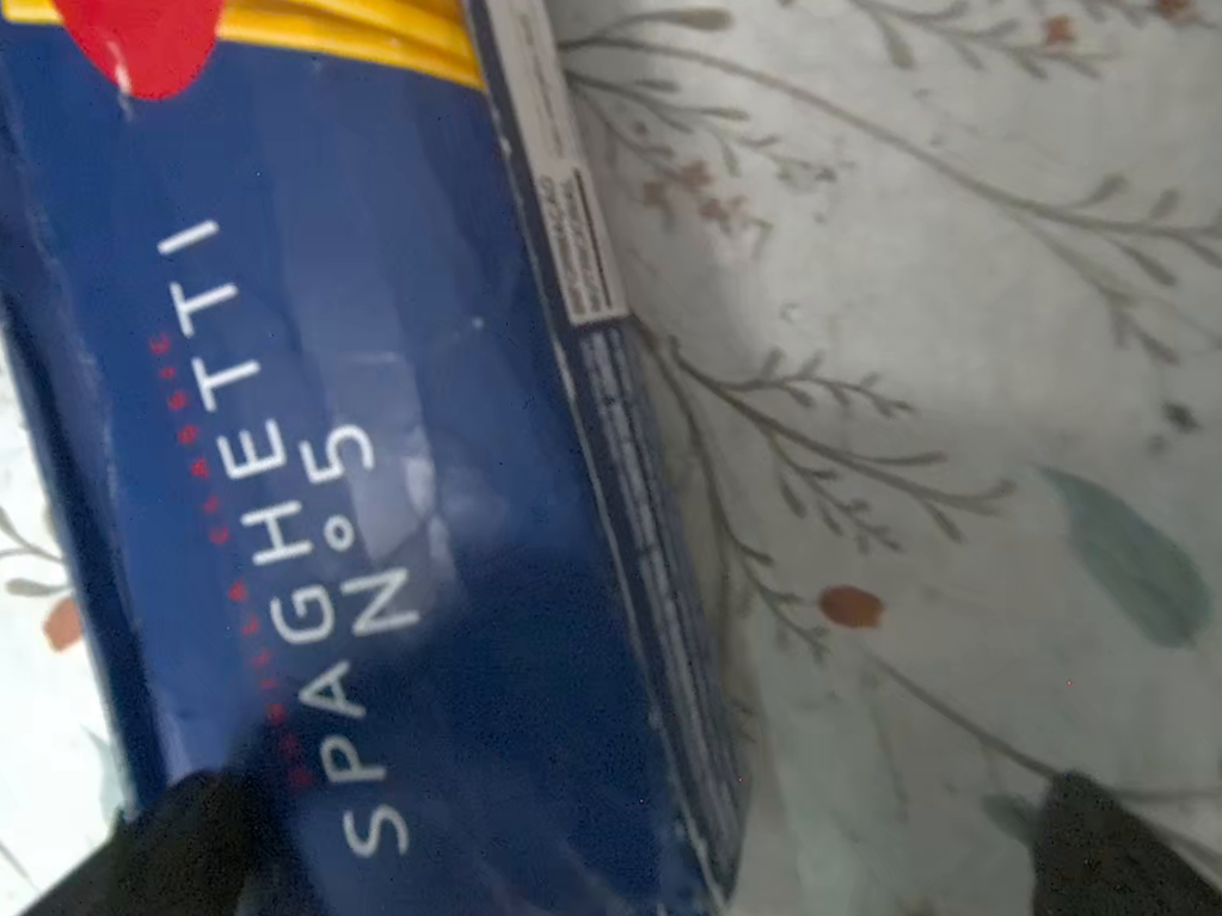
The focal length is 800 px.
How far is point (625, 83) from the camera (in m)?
0.113
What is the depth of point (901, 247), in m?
0.107
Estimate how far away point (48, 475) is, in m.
0.090
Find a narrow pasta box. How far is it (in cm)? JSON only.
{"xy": [223, 4], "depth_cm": 8.1}
